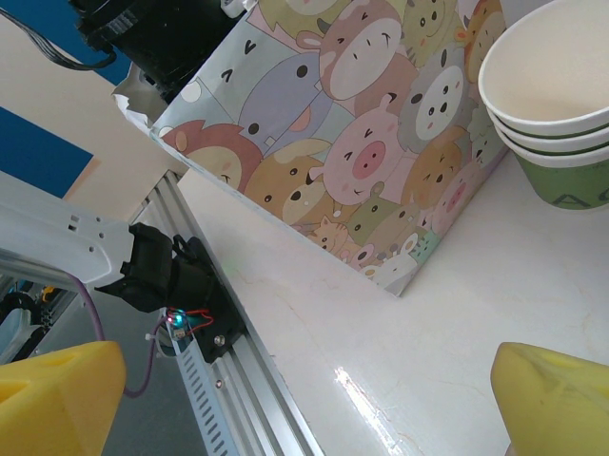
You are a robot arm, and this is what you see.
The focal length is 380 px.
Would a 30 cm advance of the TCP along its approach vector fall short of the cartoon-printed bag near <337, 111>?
No
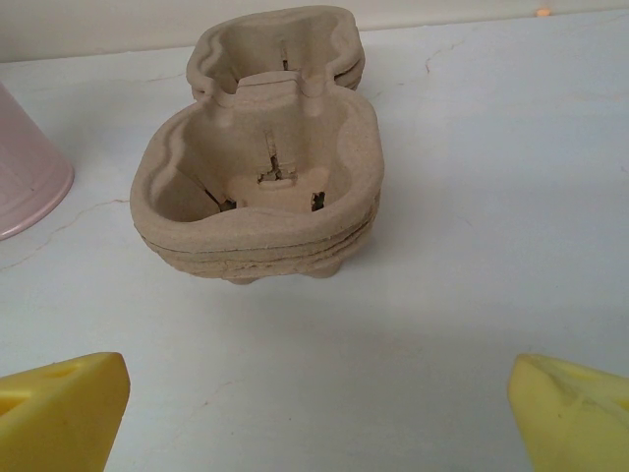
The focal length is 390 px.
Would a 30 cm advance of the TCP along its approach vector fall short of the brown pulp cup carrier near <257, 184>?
No
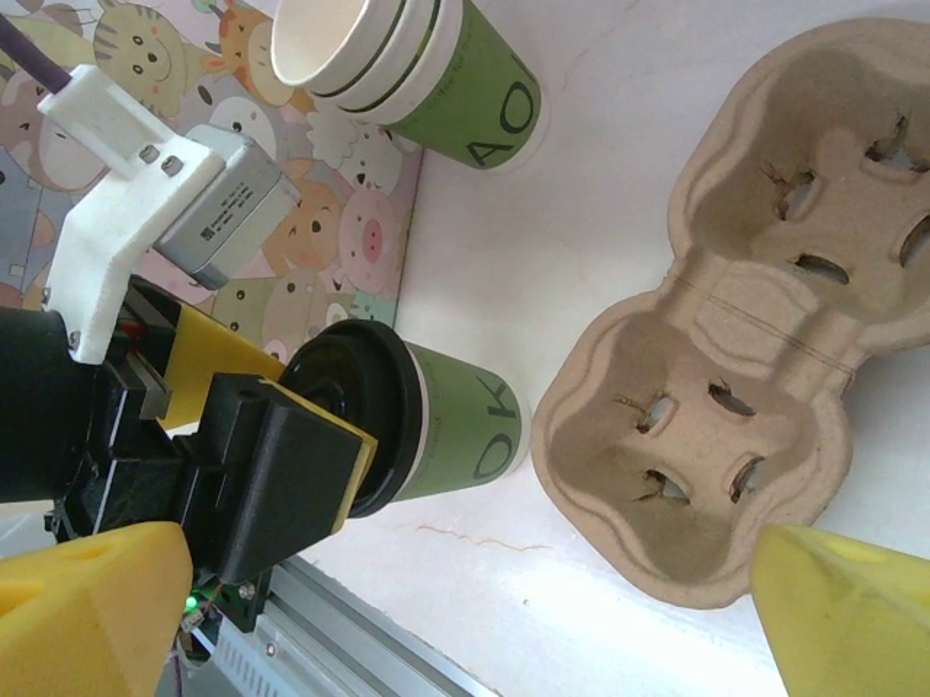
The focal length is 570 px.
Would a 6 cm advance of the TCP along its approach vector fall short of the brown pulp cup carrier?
Yes
